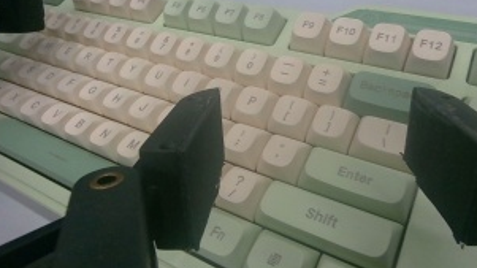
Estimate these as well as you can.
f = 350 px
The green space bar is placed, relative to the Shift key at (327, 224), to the left in this shot.
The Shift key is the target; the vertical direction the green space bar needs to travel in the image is down.
